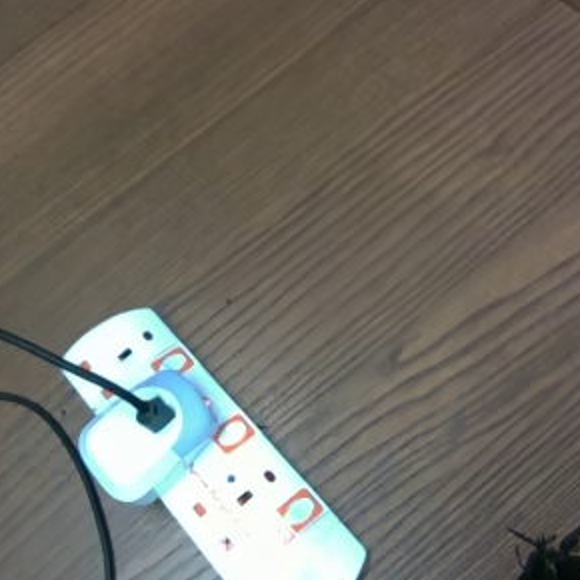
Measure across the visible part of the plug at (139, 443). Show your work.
True span ≈ 6.6 cm
Opposite edges: (99, 479), (199, 393)
Span in the image = √((199 − 99)² + (479 − 393)²) = 132 px
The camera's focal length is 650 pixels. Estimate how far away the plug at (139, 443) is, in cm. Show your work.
Distance = focal length × true span / span in the image = 650 × 6.6 / 132 = 32.5 cm
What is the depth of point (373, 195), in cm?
41.3
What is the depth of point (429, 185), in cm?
40.8
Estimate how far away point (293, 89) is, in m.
0.452
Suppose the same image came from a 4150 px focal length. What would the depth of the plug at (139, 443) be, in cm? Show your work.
Distance = focal length × true span / span in the image = 4150 × 6.6 / 132 = 207.5 cm
